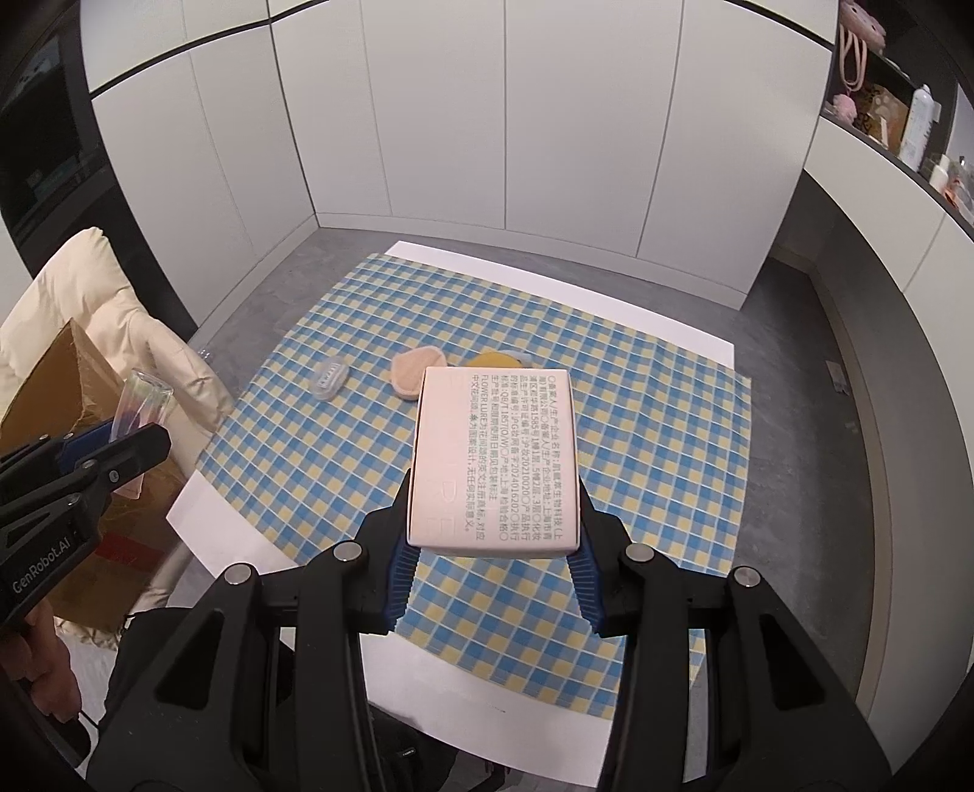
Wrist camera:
> Would a 20 mm slot accommodate the box seen at (x=495, y=463) widthwise?
No.
> Can you tell how far the box seen at (x=495, y=463) is from the camera, in millimeters? Roughly is fine.
93
